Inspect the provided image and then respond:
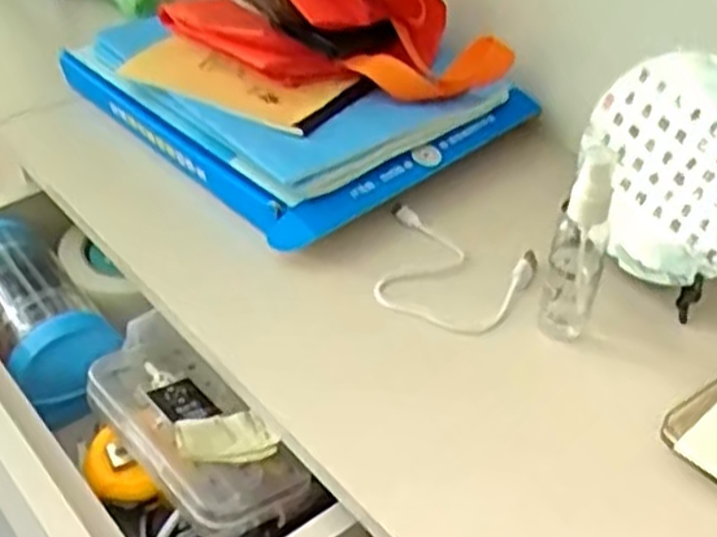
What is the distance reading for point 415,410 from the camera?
614 millimetres

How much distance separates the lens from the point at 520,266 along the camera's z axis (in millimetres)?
616

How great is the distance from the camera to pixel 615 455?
583mm

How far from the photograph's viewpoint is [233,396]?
615 mm

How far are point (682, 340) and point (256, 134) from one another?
343 millimetres

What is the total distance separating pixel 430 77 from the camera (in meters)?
0.75

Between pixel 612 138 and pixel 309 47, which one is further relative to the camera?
pixel 309 47

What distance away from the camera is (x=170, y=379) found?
626 mm

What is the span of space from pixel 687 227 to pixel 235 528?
0.34 metres

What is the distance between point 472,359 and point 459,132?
0.637 feet

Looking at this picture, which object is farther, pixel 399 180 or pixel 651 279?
pixel 399 180

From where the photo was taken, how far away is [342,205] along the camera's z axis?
646mm

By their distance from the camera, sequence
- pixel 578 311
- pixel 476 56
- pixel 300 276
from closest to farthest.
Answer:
1. pixel 578 311
2. pixel 300 276
3. pixel 476 56

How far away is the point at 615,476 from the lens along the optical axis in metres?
0.58

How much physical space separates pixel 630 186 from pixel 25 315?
18.22 inches

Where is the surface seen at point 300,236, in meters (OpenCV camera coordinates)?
(-0.041, -0.022, 0.634)

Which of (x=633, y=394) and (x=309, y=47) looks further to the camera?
(x=309, y=47)

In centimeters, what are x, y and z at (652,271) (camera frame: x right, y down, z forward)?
(19.1, 0.2, 59.4)

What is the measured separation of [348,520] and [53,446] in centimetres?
18.5

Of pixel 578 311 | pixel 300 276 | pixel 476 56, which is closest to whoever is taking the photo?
pixel 578 311

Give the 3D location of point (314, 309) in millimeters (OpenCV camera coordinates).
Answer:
(-31, 29, 638)

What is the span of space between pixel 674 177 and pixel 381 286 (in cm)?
20.0

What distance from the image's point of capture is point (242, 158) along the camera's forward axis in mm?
708
